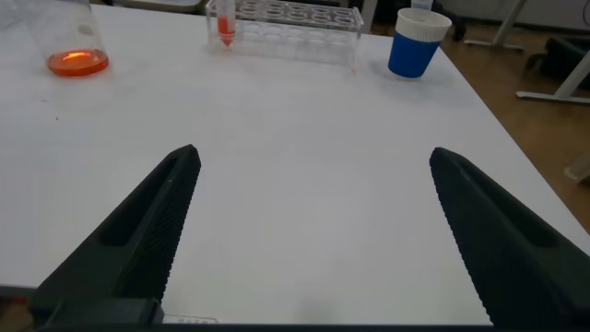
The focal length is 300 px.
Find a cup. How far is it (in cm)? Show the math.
Location: (422, 26)
Edges: (394, 39), (436, 48)
Size in the image = √((436 − 394)² + (48 − 39)²) = 43 px
Real size ≈ 6.3 cm
Depth = focal length × real size ÷ size in the image = 300 × 6.3 ÷ 43 = 44.0 cm
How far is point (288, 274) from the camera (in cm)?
23.4
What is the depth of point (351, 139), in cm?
36.4
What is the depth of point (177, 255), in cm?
23.7
